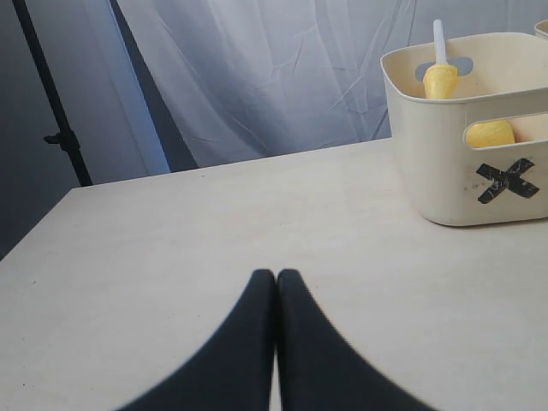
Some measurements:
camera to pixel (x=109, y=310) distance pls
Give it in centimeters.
about 44 centimeters
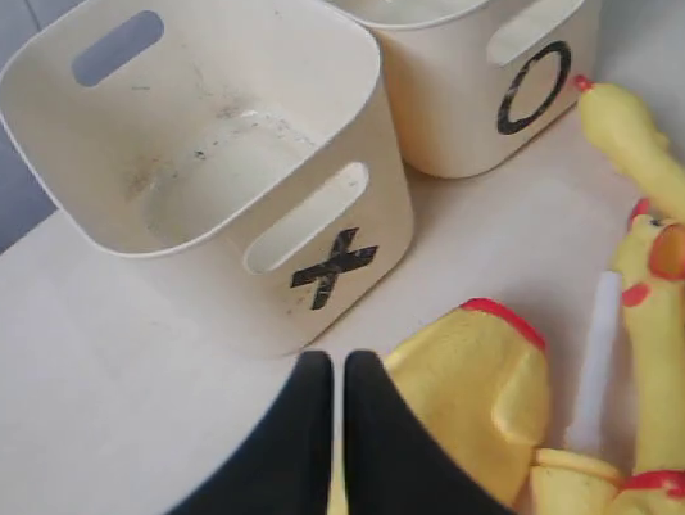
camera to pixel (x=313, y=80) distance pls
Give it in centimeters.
about 41 centimeters
